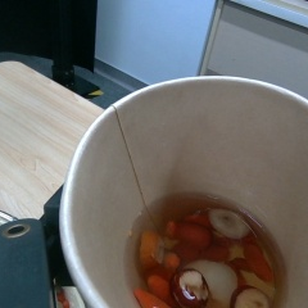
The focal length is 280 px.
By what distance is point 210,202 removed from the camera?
13.9cm

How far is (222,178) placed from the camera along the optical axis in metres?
0.128

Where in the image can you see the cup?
(293, 167)

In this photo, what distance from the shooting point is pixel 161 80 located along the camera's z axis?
5.598ft

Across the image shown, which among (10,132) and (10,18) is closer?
(10,132)

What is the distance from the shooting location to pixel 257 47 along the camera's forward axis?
129.4 cm

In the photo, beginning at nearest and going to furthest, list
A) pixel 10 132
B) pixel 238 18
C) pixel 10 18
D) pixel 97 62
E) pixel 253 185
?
pixel 253 185
pixel 10 132
pixel 238 18
pixel 10 18
pixel 97 62

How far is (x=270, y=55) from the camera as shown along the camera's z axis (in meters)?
1.271

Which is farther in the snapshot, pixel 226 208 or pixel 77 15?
pixel 77 15

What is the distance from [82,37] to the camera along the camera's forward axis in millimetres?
1598

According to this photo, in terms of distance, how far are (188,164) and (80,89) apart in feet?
5.621

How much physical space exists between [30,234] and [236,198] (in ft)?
0.308

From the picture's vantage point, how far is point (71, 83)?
1706 millimetres

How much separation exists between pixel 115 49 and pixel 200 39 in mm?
622

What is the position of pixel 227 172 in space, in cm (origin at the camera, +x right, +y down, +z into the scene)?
(3.4, 0.8, 12.5)

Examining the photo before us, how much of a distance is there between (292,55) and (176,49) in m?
0.614

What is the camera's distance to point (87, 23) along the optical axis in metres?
1.546

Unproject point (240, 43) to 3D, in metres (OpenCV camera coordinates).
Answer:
(0.427, -0.547, 1.336)
